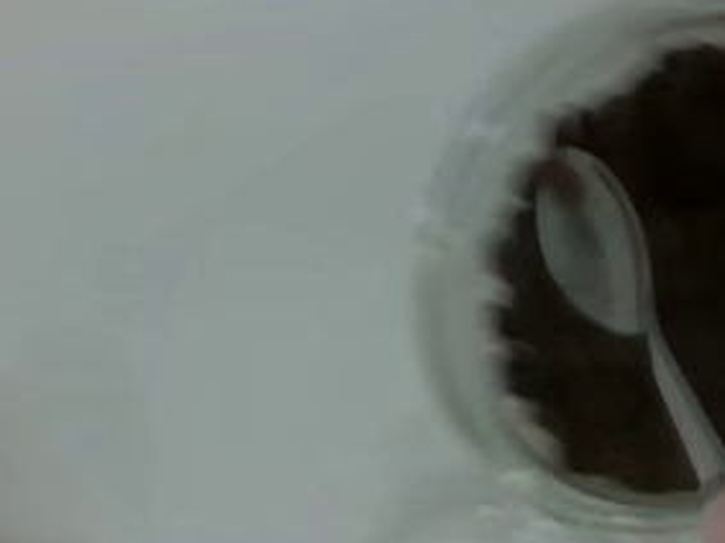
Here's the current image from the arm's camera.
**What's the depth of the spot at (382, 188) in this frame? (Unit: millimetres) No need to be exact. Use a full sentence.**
The spot at (382, 188) sits 378mm from the camera.

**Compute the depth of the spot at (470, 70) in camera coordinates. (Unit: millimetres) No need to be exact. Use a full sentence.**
The range from the camera to the spot at (470, 70) is 369mm.

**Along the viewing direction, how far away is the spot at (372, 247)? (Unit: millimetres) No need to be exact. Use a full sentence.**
From the viewpoint of this photo, the spot at (372, 247) is 377mm away.

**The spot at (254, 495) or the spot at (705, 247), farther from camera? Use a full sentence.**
Of the spot at (254, 495) and the spot at (705, 247), the one sitting further away is the spot at (254, 495).

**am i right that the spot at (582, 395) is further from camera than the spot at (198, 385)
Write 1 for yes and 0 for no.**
0

